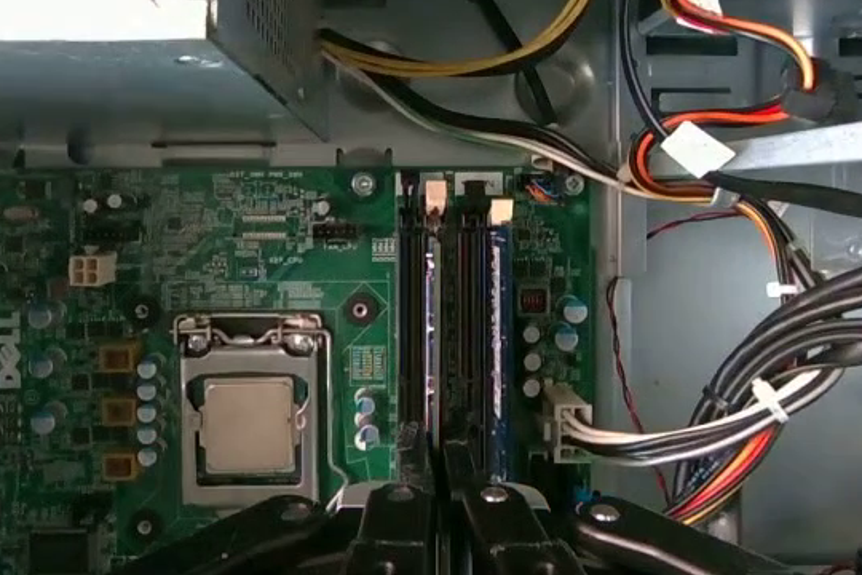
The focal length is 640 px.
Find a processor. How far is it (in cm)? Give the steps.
Position in the image: (248, 428)
Endpoints: (247, 377), (247, 476)
Size in pixels = 476 - 377 = 99 px
True size: about 3.4 cm
Depth = focal length * true size / size in pixels = 640 * 3.4 / 99 = 22.0 cm
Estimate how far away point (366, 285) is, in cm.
21.7
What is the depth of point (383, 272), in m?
0.217
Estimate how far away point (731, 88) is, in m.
0.224
